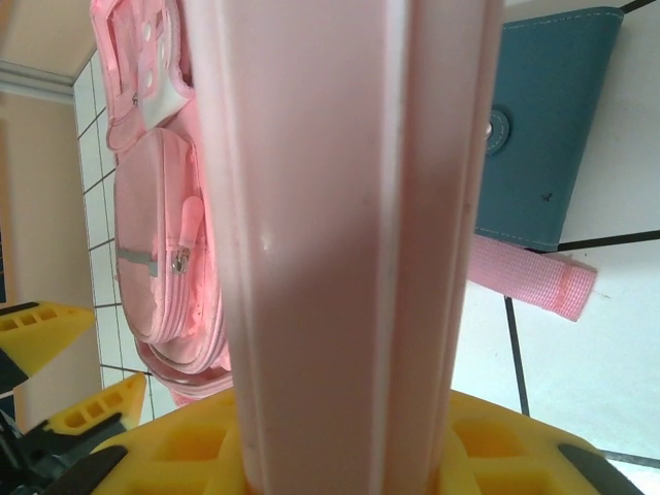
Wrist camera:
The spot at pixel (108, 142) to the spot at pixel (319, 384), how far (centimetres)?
44.3
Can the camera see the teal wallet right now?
Yes.
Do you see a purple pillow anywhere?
No.
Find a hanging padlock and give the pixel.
No hanging padlock in view.
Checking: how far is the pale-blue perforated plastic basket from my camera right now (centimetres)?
No pale-blue perforated plastic basket in view.
